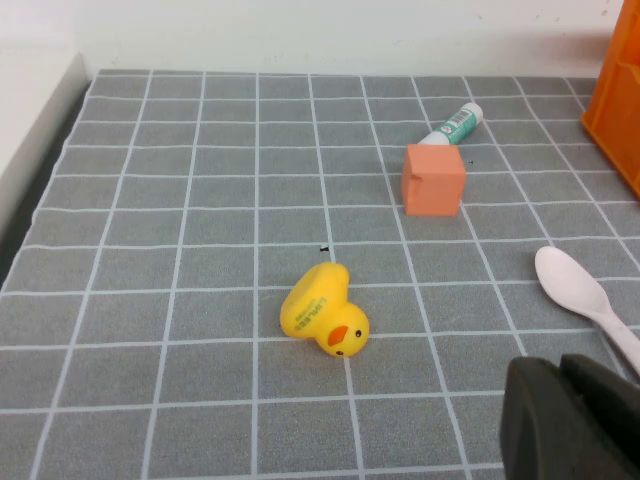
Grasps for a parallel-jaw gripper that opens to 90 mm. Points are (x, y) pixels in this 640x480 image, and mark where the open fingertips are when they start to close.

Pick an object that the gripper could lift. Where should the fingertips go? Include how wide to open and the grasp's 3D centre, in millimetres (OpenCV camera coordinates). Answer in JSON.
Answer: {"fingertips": [[268, 342], [368, 309]], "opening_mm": 62, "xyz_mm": [2, 42, 334]}

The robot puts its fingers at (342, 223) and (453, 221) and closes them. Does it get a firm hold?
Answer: No

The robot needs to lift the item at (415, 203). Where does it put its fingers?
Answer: [[387, 190], [469, 192]]

